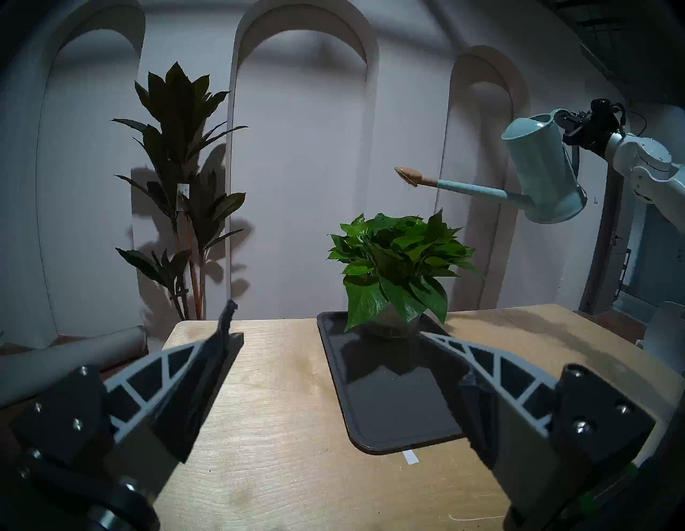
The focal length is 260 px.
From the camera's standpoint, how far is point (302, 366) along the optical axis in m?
0.44

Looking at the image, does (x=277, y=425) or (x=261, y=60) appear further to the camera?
(x=261, y=60)

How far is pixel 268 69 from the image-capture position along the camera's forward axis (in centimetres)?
137.3

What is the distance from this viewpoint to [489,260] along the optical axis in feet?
7.18

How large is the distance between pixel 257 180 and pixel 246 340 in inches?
49.40

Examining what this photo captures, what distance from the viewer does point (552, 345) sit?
567mm

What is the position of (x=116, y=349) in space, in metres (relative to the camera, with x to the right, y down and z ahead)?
(-1.277, 0.491, 1.302)

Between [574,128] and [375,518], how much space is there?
71.5 centimetres

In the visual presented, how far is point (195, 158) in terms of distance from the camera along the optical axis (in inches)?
48.69

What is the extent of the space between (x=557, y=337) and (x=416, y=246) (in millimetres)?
525

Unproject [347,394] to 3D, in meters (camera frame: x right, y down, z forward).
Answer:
(0.015, 0.198, 0.384)

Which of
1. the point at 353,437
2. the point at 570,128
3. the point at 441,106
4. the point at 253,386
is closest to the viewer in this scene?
the point at 353,437

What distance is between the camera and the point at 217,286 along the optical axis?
1489 millimetres

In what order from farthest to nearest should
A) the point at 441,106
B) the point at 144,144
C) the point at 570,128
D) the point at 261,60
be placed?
the point at 441,106
the point at 261,60
the point at 144,144
the point at 570,128

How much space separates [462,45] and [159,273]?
2.24 m

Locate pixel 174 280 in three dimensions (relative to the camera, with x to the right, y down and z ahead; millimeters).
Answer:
(-806, 79, 1220)

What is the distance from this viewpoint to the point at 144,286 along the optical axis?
52.53 inches

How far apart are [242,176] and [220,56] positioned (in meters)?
0.64

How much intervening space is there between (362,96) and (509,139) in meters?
1.35

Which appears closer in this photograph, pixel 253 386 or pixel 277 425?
pixel 277 425

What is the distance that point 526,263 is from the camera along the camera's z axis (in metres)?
2.08

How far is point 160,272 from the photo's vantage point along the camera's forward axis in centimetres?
116.0

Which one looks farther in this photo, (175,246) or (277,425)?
(175,246)
